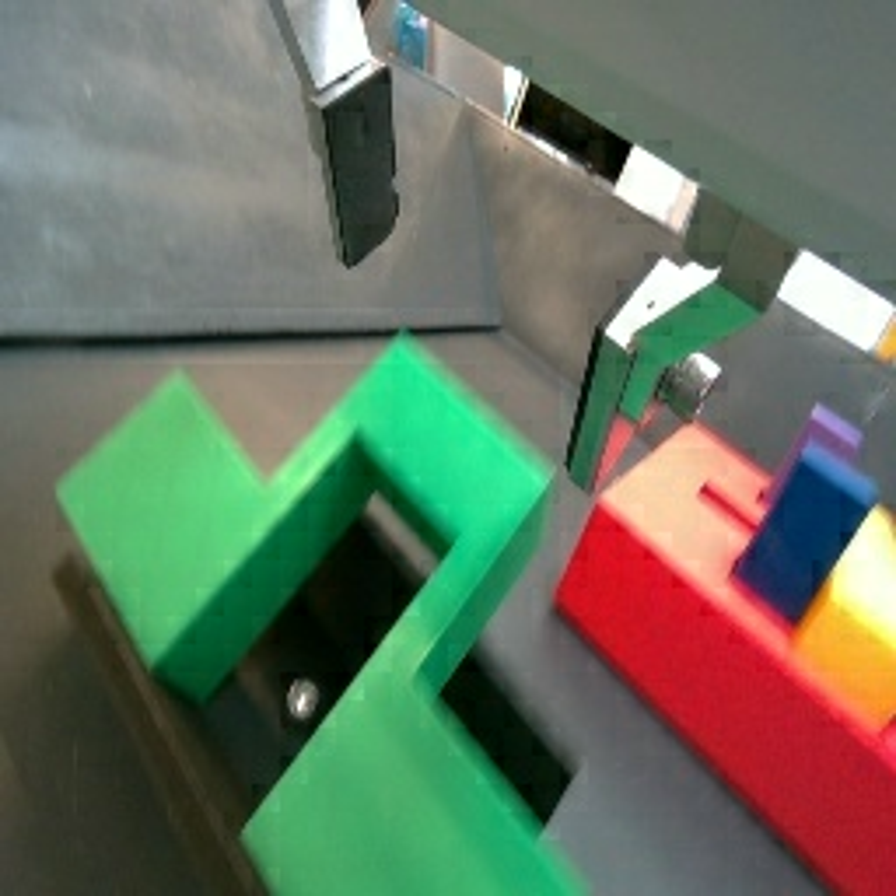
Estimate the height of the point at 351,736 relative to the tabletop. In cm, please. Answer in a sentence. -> It's 4.8 cm up.
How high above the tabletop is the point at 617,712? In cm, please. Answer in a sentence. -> It's 0.0 cm up.
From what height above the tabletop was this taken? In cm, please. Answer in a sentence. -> The camera is at 15.2 cm.
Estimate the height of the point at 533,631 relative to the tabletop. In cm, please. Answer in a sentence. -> Its height is 0.0 cm.
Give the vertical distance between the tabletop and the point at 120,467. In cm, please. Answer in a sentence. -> It's 4.2 cm up.
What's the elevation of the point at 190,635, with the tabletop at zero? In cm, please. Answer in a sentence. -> Its height is 3.6 cm.
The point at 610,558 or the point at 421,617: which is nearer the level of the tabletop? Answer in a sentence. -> It's the point at 610,558.
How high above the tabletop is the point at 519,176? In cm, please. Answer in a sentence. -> It's 11.7 cm up.
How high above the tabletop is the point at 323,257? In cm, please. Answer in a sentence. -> Its height is 3.6 cm.
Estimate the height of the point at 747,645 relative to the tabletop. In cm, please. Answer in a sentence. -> Its height is 4.9 cm.
